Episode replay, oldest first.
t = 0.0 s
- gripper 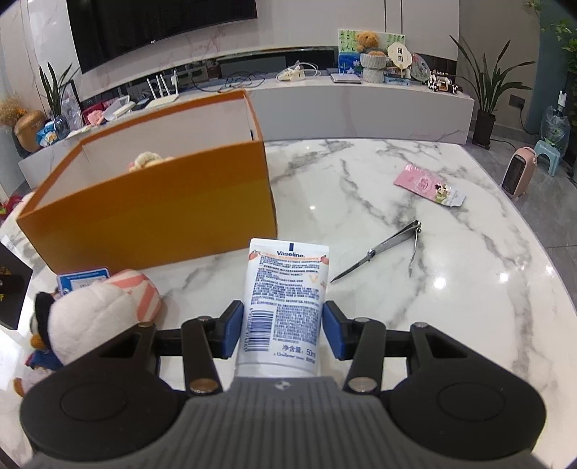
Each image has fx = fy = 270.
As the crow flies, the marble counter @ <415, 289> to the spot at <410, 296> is 0.4 in.
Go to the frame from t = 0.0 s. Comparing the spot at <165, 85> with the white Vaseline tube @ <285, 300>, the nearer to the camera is the white Vaseline tube @ <285, 300>.
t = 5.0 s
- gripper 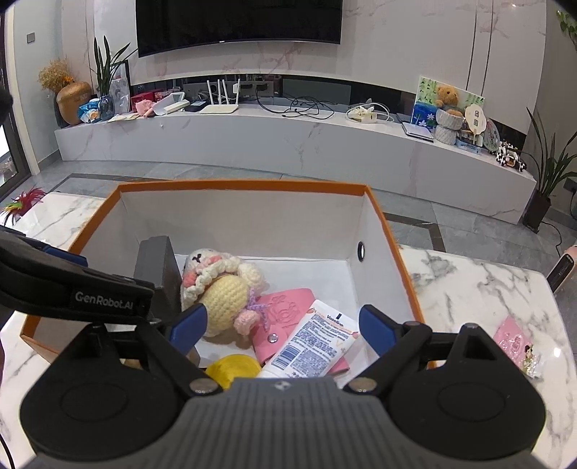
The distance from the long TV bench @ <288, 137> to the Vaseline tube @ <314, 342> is 46.2 in.
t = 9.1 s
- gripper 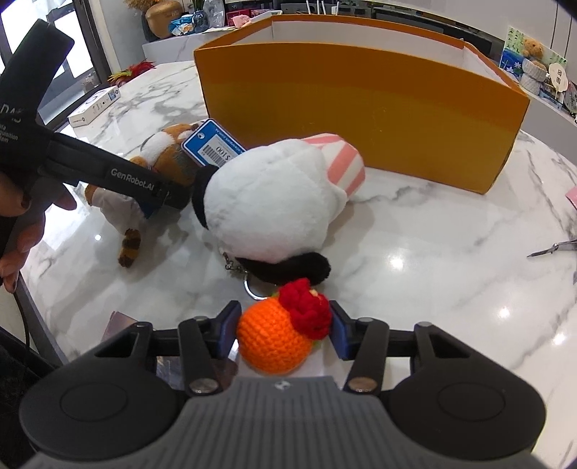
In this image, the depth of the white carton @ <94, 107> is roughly 16.1 in.
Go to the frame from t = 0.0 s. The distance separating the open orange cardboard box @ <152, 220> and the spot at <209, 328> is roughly 6.9 in.
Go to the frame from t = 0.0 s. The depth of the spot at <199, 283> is 10.1 in.
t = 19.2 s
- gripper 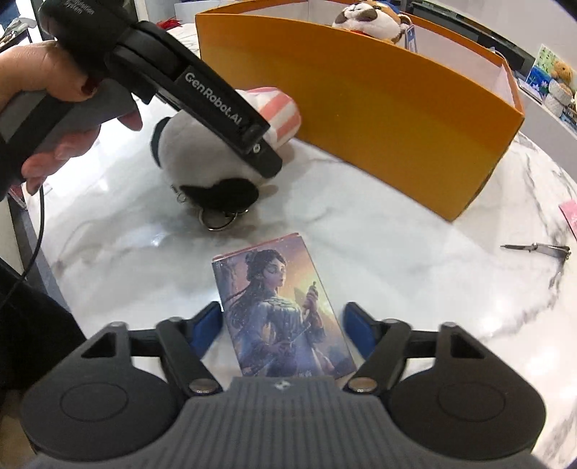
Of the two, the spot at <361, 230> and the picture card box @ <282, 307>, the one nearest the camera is the picture card box @ <282, 307>.
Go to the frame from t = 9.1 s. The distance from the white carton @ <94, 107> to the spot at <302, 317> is 23.3 in.
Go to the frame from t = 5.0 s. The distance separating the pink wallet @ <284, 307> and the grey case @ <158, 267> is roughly 5.1 in.
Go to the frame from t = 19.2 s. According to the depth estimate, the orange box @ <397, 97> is 6.3 in from the camera.
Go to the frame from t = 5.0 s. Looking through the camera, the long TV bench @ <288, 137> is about 48.6 in away.
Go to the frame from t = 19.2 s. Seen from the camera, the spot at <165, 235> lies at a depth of 7.8 in.
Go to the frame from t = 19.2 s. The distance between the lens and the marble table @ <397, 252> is 7.6 in.
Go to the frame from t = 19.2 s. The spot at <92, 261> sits 7.3 in from the camera.
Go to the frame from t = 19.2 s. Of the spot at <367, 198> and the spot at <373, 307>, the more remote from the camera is the spot at <367, 198>.
